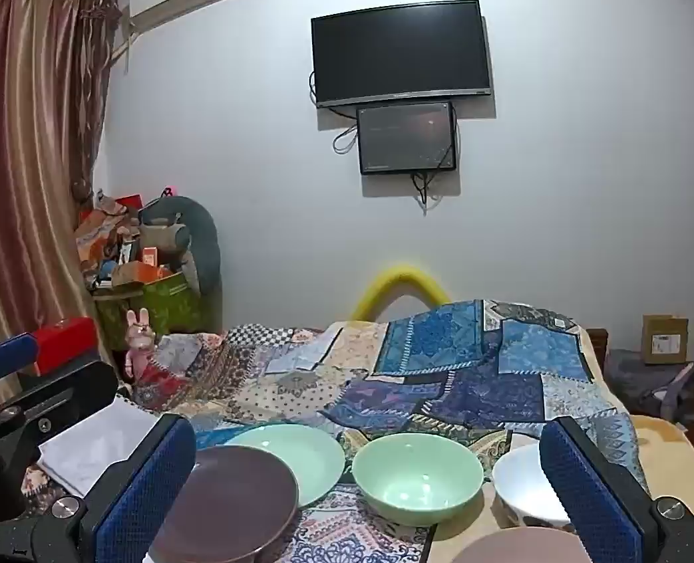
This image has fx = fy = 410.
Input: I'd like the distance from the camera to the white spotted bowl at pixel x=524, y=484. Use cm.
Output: 40.4 cm
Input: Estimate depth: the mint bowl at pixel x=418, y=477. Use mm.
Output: 456 mm
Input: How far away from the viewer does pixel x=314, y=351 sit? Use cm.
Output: 103.5 cm
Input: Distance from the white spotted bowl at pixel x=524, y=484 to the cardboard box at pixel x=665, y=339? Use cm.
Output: 132.5 cm
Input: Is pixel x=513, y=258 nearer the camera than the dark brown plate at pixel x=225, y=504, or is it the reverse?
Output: the dark brown plate at pixel x=225, y=504
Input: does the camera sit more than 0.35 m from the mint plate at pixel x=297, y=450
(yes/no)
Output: yes
